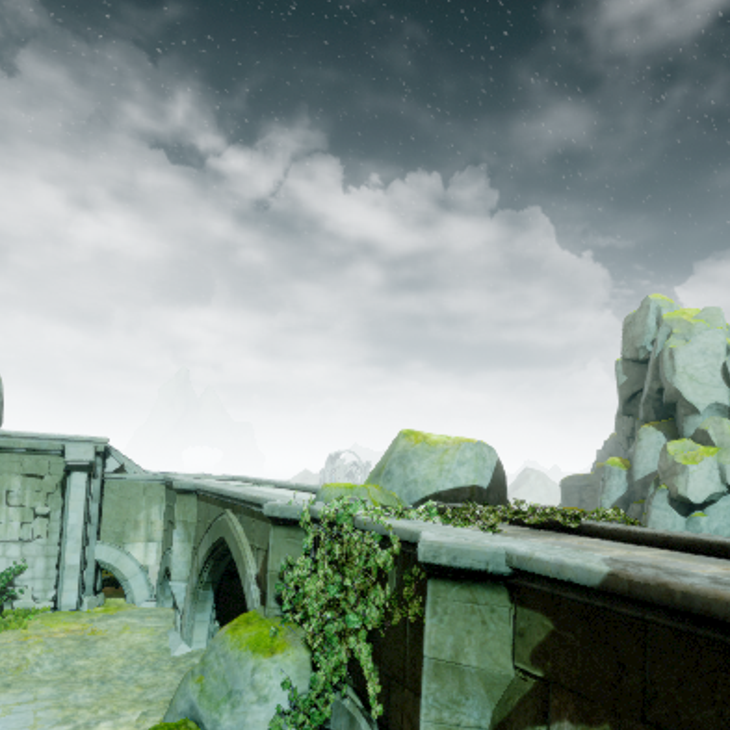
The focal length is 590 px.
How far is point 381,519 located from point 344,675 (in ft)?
7.38

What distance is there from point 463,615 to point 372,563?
6.62 ft

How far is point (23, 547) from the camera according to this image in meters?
20.8

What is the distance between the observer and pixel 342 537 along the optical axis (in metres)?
8.83

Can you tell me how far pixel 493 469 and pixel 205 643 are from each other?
33.7ft

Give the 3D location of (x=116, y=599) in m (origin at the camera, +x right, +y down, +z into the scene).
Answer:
(-9.48, 9.20, 22.87)

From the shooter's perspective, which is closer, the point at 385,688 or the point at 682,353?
the point at 385,688

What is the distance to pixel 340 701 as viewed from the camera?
785 cm

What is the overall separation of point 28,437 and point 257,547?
41.3 ft

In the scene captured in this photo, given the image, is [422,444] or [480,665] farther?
[422,444]

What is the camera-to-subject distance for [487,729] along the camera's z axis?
533 centimetres

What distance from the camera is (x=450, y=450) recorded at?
1361 cm

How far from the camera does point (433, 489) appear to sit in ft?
43.1

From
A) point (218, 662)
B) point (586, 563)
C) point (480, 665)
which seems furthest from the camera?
point (218, 662)

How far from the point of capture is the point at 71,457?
69.5 ft

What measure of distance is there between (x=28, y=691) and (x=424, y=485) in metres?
10.6

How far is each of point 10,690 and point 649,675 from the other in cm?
1557

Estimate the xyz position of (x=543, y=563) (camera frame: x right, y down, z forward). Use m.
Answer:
(1.57, 1.75, 4.86)

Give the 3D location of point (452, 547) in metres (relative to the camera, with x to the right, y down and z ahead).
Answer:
(0.88, 1.82, 5.61)

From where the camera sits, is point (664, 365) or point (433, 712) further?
point (664, 365)

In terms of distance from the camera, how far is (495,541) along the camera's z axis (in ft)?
18.9

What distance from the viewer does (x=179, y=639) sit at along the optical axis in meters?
17.6

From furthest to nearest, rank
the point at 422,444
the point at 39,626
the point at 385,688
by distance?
the point at 39,626 → the point at 422,444 → the point at 385,688
